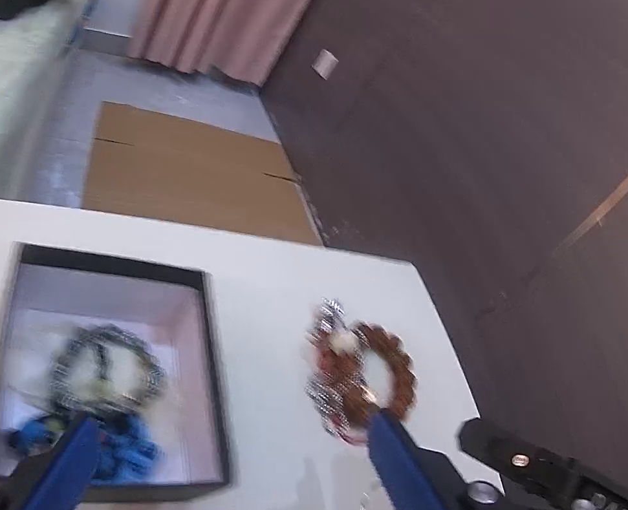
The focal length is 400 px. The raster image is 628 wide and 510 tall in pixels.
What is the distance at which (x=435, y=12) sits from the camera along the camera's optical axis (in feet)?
3.06

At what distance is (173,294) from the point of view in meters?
0.22

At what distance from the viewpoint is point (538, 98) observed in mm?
693

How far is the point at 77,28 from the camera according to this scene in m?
0.80

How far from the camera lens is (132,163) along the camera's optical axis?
1013 millimetres

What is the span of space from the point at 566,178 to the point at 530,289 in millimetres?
224

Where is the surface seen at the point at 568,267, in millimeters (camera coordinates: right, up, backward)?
(470, -6, -618)

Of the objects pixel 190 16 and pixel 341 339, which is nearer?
pixel 341 339

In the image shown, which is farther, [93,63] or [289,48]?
[289,48]

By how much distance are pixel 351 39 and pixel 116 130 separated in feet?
2.73

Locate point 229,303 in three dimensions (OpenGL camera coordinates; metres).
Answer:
(-0.062, -0.036, -0.288)

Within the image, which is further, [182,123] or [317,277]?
[182,123]

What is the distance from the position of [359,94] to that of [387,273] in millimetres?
901

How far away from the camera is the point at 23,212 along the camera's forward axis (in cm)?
23.2

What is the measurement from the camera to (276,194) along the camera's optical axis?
4.150 ft

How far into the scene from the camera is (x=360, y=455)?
262 millimetres

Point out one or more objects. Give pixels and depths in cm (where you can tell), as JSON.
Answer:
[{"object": "brown seed-bead bracelet", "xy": [389, 373]}, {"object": "black box", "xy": [211, 355], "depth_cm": 18.8}, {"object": "grey beaded bracelet", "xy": [106, 370]}, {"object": "dark brown wall", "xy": [528, 121], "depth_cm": 71.6}]

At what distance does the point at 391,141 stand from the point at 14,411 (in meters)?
1.04
